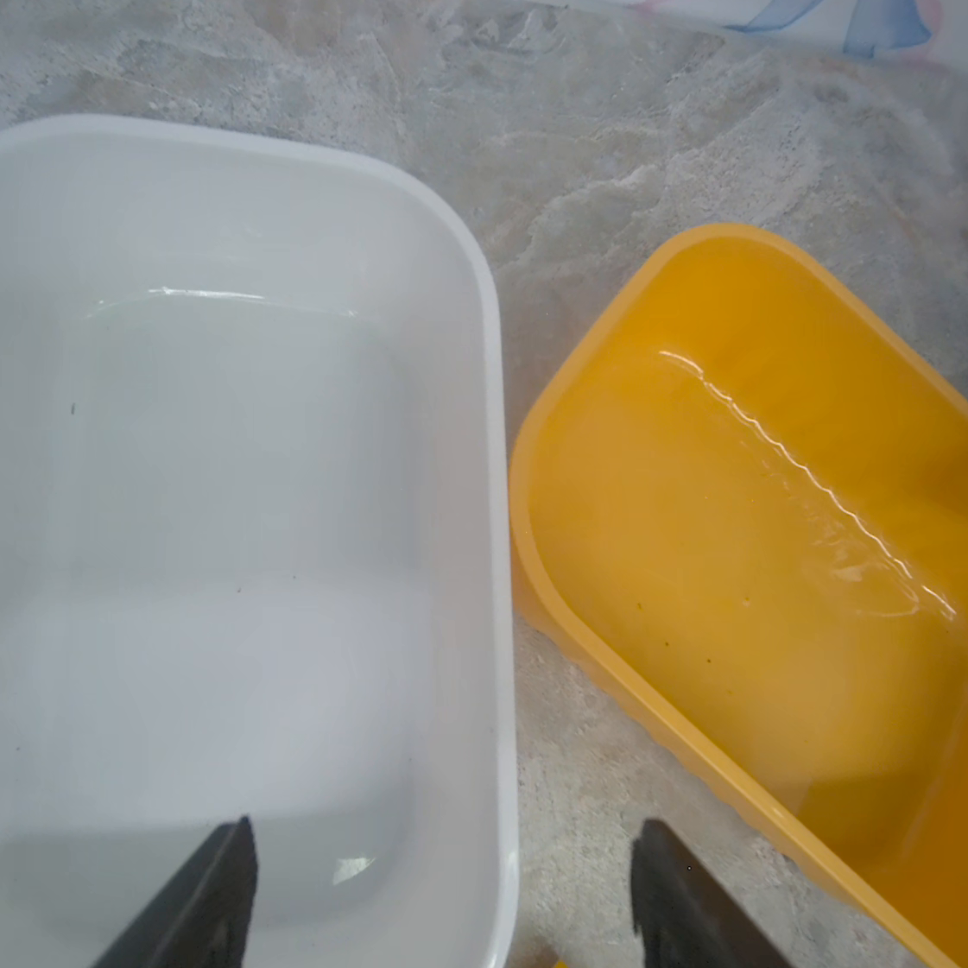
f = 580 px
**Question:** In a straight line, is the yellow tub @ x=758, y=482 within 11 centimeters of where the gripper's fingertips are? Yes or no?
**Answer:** No

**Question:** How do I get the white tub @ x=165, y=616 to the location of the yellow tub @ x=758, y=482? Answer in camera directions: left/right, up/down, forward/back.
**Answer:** Right: 24.2 centimeters, then up: 4.8 centimeters, then forward: 5.8 centimeters

